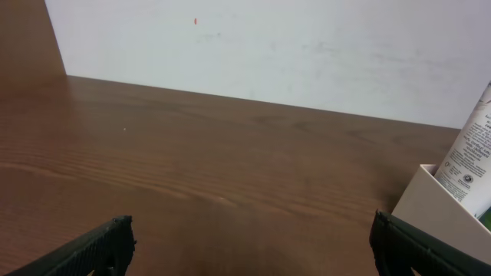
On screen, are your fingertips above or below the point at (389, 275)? Above.
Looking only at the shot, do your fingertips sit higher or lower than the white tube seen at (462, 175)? Lower.
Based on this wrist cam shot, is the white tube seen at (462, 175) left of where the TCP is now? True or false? False.
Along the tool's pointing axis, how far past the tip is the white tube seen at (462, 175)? About 0.126 m.
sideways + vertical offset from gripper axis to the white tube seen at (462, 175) Right: 0.208 m / down: 0.064 m.
